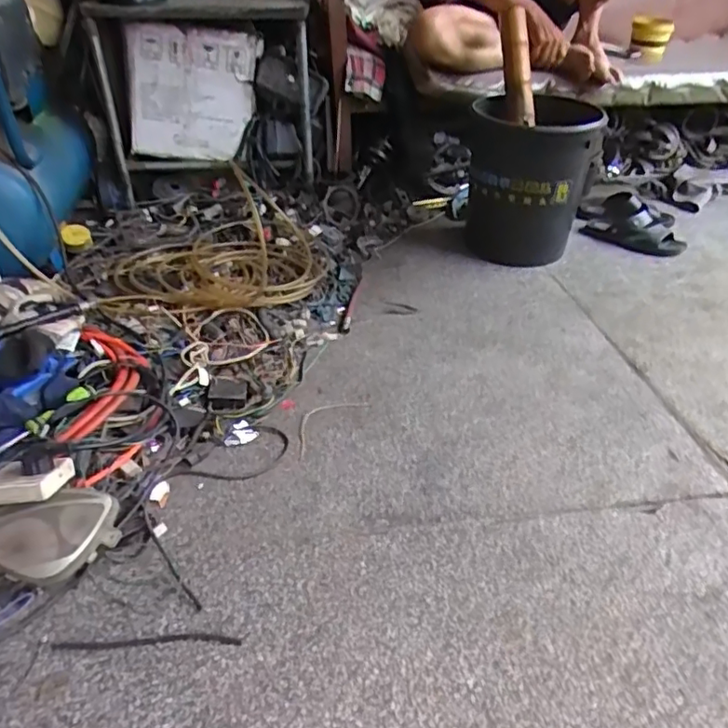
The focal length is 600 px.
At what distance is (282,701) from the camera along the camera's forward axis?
2.254 feet

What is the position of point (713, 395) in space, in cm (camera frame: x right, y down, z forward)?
(67.8, 6.0, 116.1)

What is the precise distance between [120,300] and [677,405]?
1.116 meters

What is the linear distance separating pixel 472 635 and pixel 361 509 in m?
0.234

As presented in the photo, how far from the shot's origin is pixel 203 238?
5.406 ft

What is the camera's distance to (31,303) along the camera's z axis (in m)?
1.081

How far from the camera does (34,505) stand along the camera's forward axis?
2.571ft

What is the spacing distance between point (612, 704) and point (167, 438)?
0.709 m

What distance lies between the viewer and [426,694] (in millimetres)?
690

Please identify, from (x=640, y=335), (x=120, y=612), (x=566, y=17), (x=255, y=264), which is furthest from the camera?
(x=566, y=17)

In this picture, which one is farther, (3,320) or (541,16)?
(541,16)

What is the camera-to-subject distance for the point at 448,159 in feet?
6.589

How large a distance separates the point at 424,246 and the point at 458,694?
1.168 metres

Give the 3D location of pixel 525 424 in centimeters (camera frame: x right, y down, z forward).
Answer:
(28.6, 10.8, 106.1)

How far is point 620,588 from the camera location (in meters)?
0.803

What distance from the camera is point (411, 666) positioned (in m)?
0.716

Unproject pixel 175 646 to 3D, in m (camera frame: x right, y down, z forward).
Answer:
(-0.230, 0.344, 0.730)

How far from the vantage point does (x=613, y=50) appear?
2158 mm

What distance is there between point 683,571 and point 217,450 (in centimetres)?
71.7

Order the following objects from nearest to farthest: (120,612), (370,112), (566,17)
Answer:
(120,612)
(370,112)
(566,17)

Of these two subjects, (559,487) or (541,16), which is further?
(541,16)

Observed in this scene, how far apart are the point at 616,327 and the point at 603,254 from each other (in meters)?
0.394

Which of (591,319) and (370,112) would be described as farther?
(370,112)
